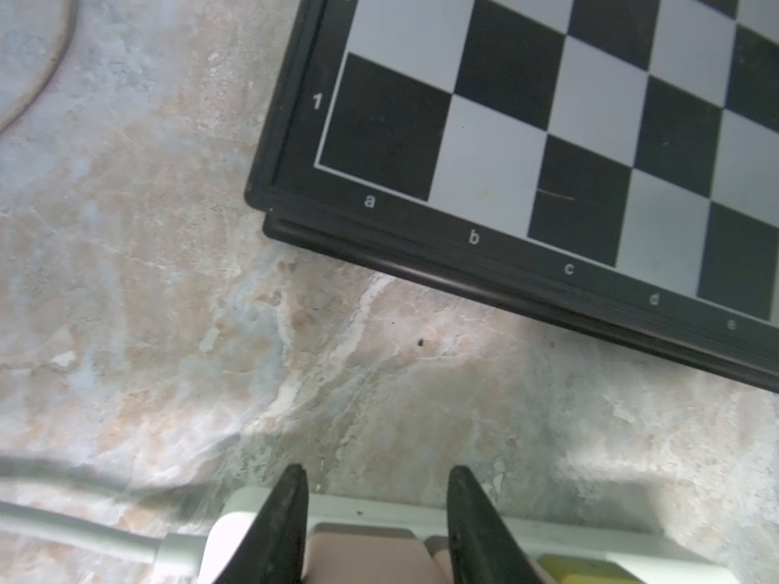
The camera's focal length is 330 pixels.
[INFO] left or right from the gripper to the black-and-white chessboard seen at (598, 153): right
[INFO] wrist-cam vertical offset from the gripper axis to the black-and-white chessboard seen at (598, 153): 7.8 cm up
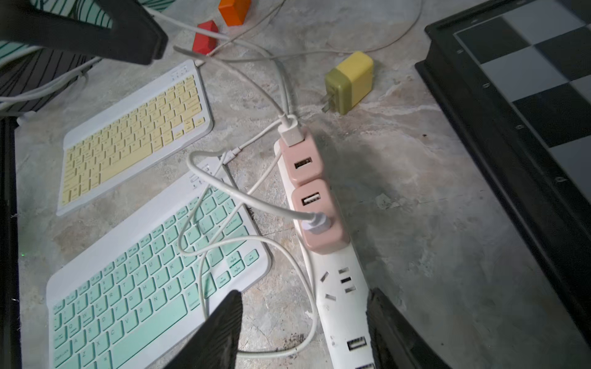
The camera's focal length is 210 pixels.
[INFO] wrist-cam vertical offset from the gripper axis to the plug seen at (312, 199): 1.9 cm up
